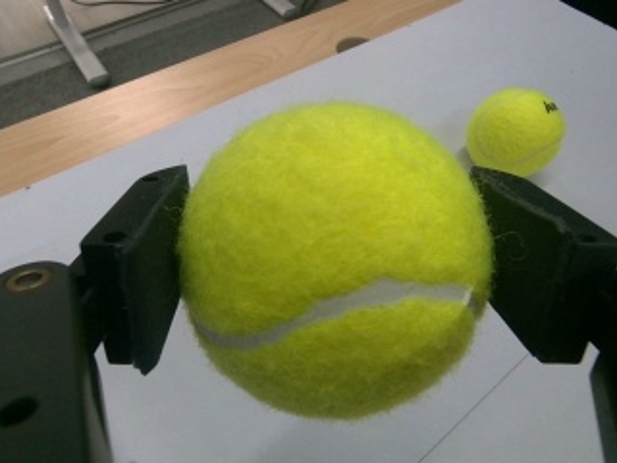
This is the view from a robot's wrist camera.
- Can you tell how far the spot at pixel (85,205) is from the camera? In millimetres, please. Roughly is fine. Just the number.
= 296
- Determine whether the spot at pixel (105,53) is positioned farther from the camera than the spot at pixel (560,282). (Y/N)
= Y
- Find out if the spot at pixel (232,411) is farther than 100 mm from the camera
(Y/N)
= Y
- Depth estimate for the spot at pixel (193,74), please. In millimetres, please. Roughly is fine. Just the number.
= 423
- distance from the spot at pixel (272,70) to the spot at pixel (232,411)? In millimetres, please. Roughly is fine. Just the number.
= 339
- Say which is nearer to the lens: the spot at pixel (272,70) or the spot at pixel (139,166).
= spot at pixel (139,166)
